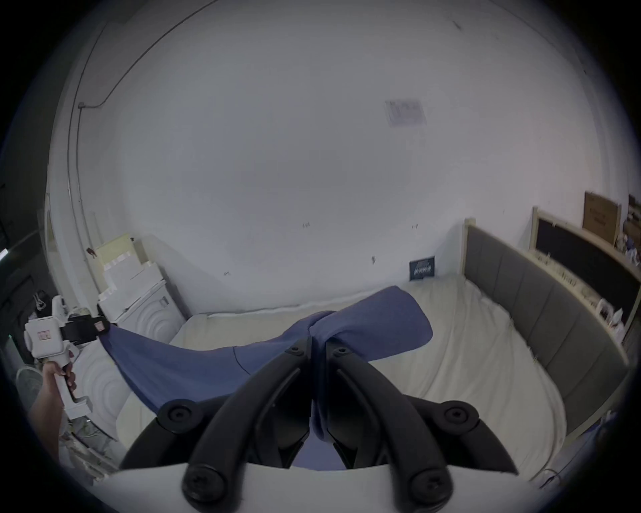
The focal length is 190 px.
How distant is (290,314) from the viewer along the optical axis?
3.570 feet

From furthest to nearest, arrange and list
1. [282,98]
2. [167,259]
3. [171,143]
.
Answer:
[167,259], [171,143], [282,98]

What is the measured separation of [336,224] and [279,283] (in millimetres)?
534

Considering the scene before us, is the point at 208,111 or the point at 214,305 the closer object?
the point at 208,111

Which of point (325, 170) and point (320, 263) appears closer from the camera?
point (325, 170)

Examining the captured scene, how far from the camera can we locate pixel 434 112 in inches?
28.88

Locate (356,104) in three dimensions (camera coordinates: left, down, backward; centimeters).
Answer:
(-18.8, -80.4, -77.6)

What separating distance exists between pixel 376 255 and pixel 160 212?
1.59 meters

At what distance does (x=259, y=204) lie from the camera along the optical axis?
1.03 meters

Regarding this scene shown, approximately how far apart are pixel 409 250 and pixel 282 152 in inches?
36.45

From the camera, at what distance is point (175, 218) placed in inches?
43.34

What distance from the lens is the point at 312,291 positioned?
1.22 m

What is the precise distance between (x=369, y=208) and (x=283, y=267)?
24.61 inches

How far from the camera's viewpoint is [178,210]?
107.3 centimetres

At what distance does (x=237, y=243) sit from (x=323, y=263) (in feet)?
1.83

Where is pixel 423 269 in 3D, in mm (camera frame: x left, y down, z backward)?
(-654, 80, -1097)

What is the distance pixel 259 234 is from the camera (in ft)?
3.61

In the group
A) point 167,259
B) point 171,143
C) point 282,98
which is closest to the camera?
point 282,98

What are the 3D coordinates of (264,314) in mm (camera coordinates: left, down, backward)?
(352, 363, -1128)

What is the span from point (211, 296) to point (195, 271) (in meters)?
0.24

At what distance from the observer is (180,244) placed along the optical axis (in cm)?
117.5

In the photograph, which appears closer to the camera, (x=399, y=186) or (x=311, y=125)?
(x=311, y=125)

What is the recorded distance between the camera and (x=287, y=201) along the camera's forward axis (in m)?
1.01
